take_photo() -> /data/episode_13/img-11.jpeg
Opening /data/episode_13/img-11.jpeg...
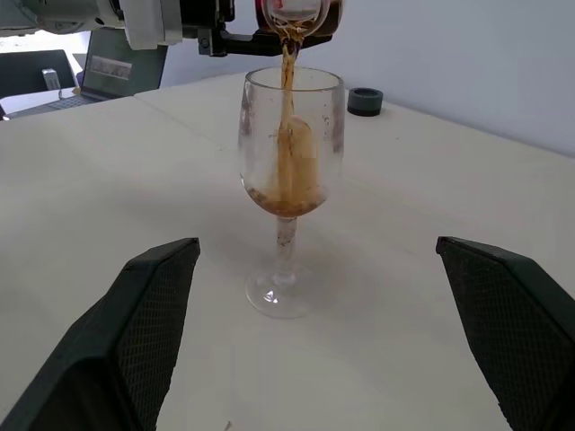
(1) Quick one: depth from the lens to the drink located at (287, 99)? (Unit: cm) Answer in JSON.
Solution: {"value_cm": 19.9}
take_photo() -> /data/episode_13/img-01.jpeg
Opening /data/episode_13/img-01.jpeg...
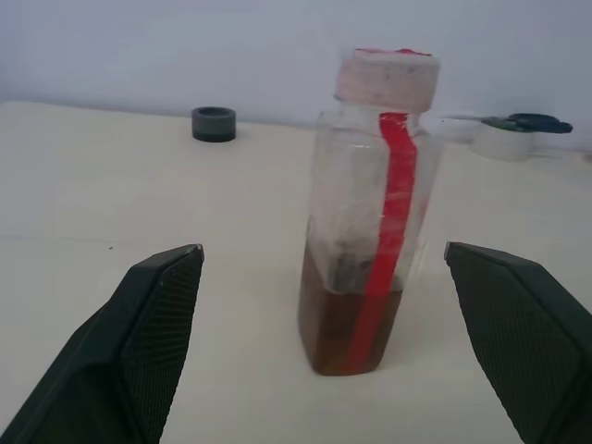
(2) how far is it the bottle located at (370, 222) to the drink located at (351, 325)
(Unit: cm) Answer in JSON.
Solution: {"value_cm": 5.8}
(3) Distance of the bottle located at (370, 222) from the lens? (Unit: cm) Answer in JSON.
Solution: {"value_cm": 14.8}
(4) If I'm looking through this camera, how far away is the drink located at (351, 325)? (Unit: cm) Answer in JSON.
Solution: {"value_cm": 17.7}
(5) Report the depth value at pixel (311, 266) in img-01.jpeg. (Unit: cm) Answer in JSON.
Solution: {"value_cm": 18.6}
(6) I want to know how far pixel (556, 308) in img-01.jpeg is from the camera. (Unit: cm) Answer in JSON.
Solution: {"value_cm": 6.4}
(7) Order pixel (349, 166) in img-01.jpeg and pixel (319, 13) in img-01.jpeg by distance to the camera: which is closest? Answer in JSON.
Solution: {"value": "pixel (349, 166) in img-01.jpeg"}
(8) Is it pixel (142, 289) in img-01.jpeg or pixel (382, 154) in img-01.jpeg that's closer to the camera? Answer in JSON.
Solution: {"value": "pixel (142, 289) in img-01.jpeg"}
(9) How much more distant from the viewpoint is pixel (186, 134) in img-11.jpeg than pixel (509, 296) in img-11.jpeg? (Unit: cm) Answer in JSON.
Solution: {"value_cm": 48.0}
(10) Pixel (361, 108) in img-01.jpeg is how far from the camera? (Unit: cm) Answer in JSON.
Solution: {"value_cm": 13.8}
